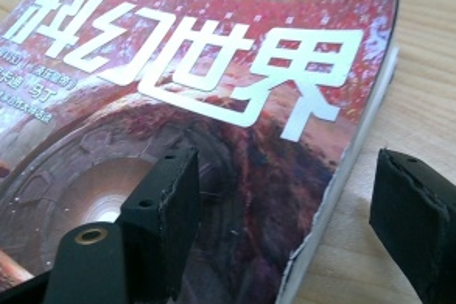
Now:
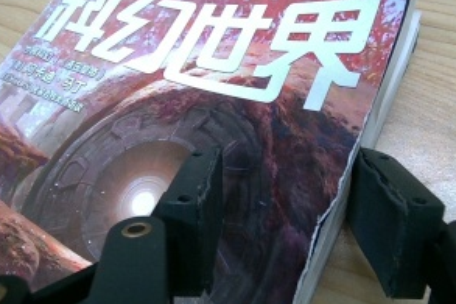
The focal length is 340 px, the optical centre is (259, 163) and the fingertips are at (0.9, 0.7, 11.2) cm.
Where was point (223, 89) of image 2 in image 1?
[199, 108]
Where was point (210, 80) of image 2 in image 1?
[186, 97]
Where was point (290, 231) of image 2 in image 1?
[261, 264]
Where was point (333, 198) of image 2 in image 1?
[307, 234]
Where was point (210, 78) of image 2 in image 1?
[186, 95]
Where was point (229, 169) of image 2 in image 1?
[201, 192]
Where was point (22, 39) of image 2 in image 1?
out of view
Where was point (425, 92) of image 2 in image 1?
[399, 125]
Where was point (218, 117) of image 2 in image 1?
[192, 137]
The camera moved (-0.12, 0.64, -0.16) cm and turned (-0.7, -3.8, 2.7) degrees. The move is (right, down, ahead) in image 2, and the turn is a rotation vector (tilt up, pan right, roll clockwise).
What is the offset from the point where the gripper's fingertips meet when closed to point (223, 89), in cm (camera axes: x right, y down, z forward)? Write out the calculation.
Match in image 1: (199, 108)
Lens distortion: small
With the camera's turn undone = (199, 108) rotated by (0.7, 3.8, -2.7) degrees = (219, 107)
Disparity in y = 107 - 89 = 18 px
Pixels from centre = 107 - 163 = -56 px
Depth = (focal length × move down - pixels from centre × move ahead) / disparity = (340 × 0.64 - (-56) × (-0.16)) / 18 = (217.6 - 8.96) / 18 = 208.64 / 18 = 11.6 cm
Right of the camera = (x - centre x) × depth / focal length = (223 - 259) × 11.6 / 340 = -1.2 cm
Down from the camera = (y - centre y) × depth / focal length = (89 - 163) × 11.6 / 340 = -2.5 cm
From the fingertips = (right, down, depth) - fingertips = (-1.2, -2.5, 11.6) - (0.9, 0.7, 11.2) = (-2.1, -3.2, 0.4) cm
If I closed now, would that point be between the fingertips? no
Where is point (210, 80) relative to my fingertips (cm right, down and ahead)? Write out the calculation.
Match in image 1: (186, 97)
Lens distortion: small
With the camera's turn undone = (186, 97) rotated by (0.7, 3.8, -2.7) degrees = (206, 96)
Disparity in y = 96 - 80 = 16 px
Pixels from centre = 96 - 163 = -67 px
Depth = (focal length × move down - pixels from centre × move ahead) / disparity = (340 × 0.64 - (-67) × (-0.16)) / 16 = (217.6 - 10.72) / 16 = 206.88 / 16 = 12.9 cm
Right of the camera = (x - centre x) × depth / focal length = (210 - 259) × 12.9 / 340 = -1.9 cm
Down from the camera = (y - centre y) × depth / focal length = (80 - 163) × 12.9 / 340 = -3.1 cm
From the fingertips = (right, down, depth) - fingertips = (-1.9, -3.1, 12.9) - (0.9, 0.7, 11.2) = (-2.8, -3.8, 1.7) cm
If I closed now, would that point be between the fingertips? no
